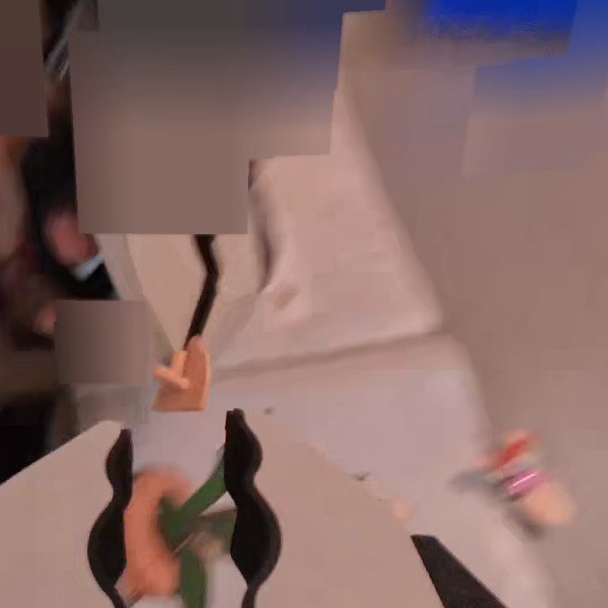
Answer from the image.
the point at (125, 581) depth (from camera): 23.0 cm
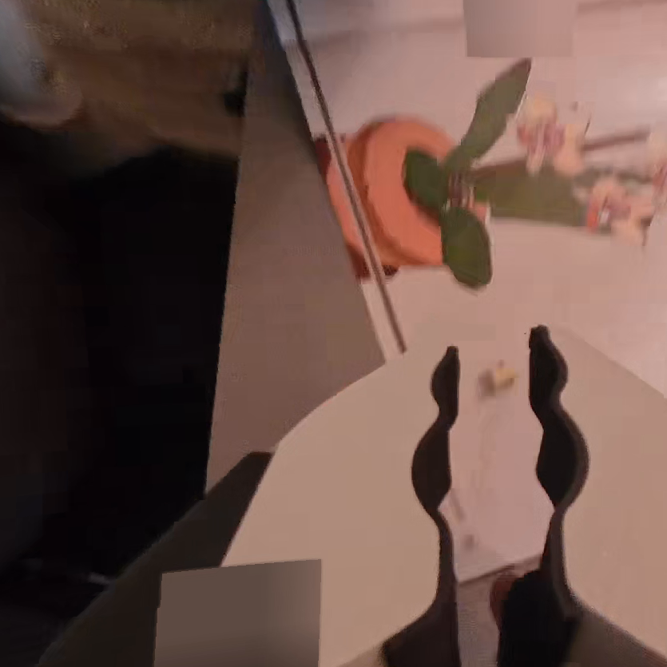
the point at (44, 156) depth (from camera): 35.5 cm
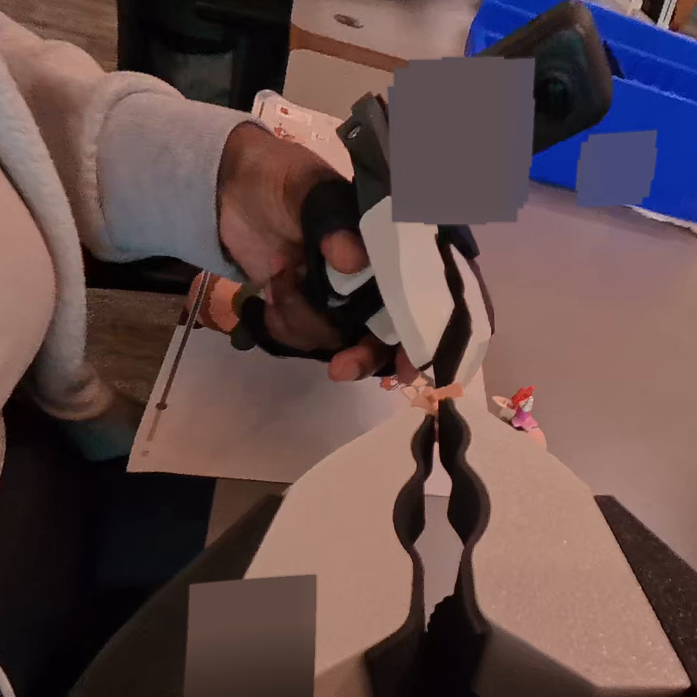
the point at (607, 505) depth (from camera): 8.1 cm
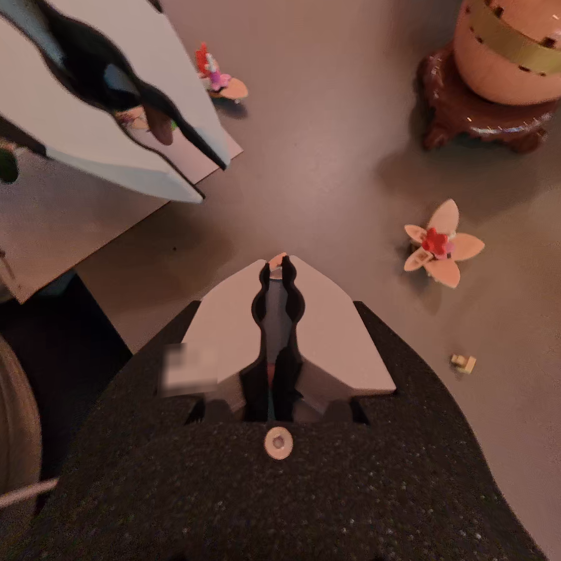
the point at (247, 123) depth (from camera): 17.2 cm
